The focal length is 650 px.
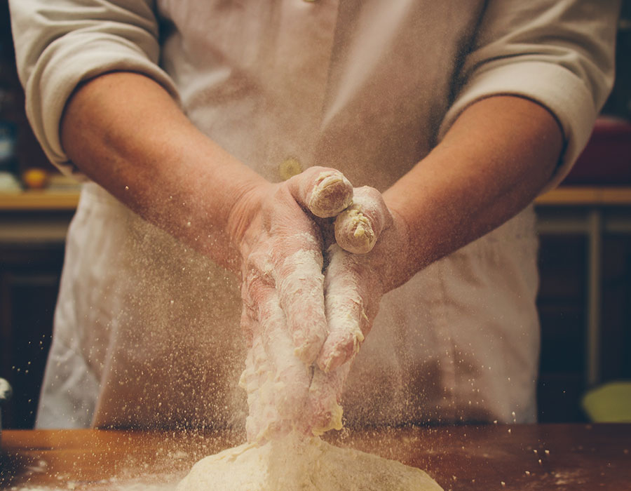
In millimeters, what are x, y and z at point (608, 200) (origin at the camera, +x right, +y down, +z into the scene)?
(666, -103, 1475)

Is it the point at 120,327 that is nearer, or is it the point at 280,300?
the point at 280,300

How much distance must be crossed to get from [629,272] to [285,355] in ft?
4.66

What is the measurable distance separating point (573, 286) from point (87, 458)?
1.31 m

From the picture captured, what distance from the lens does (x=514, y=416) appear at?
0.76m

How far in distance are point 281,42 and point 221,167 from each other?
0.47ft

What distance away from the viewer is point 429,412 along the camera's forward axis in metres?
0.64

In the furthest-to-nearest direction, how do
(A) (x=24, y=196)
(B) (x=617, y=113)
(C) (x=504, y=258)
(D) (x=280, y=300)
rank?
1. (B) (x=617, y=113)
2. (A) (x=24, y=196)
3. (C) (x=504, y=258)
4. (D) (x=280, y=300)

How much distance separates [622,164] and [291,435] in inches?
54.6

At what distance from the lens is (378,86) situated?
0.57 meters

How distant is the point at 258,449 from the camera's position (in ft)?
1.63

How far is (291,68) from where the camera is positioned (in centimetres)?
62

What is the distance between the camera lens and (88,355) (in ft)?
2.67

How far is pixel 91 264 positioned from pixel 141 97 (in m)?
0.27

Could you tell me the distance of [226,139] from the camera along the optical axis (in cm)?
66

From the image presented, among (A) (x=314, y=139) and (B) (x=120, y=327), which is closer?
(A) (x=314, y=139)

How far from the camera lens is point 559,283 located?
1582 mm

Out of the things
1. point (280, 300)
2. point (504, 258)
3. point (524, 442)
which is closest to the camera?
point (280, 300)

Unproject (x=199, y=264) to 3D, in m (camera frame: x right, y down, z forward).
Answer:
(-0.11, 0.02, 0.61)

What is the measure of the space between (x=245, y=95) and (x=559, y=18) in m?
0.37

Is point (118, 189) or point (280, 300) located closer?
point (280, 300)

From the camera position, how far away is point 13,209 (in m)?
1.47

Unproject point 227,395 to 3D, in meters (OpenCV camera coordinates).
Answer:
(-0.07, 0.13, 0.55)
